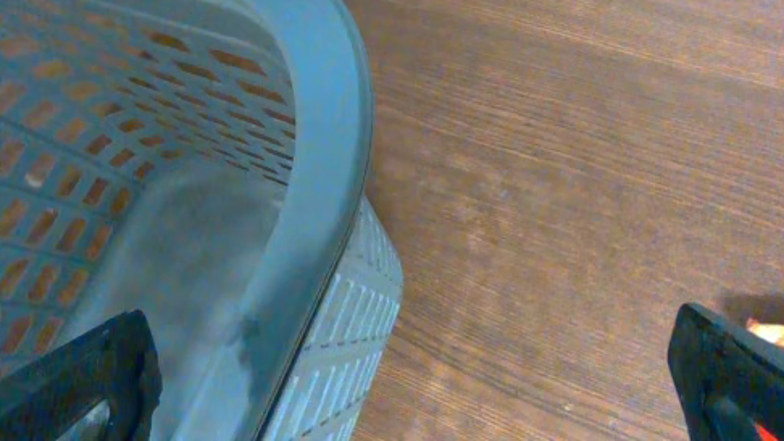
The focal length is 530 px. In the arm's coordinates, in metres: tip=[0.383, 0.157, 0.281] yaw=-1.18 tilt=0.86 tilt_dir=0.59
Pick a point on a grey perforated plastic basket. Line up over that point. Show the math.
Grey perforated plastic basket: pixel (176, 209)
Where the gripper would land: (504, 355)
Offset right in the picture ≈ -0.247 m
Offset up in the picture ≈ 0.104 m
Picture right, in the arm's axes = (cos(yaw), sin(yaw)) = (cos(-1.18), sin(-1.18)) = (0.381, -0.925)
Picture up, in the arm's axes = (-sin(yaw), cos(yaw)) = (0.925, 0.381)
Move = offset right × picture right + offset up × picture up = -0.247 × (0.381, -0.925) + 0.104 × (0.925, 0.381) = (0.002, 0.268) m
Goal = tip + move = (0.383, 0.157) + (0.002, 0.268) = (0.385, 0.425) m
Distance to move = √(0.002² + 0.268²) = 0.268 m
Lined up already (within 0.02 m)? 0.268 ≥ 0.02, so no
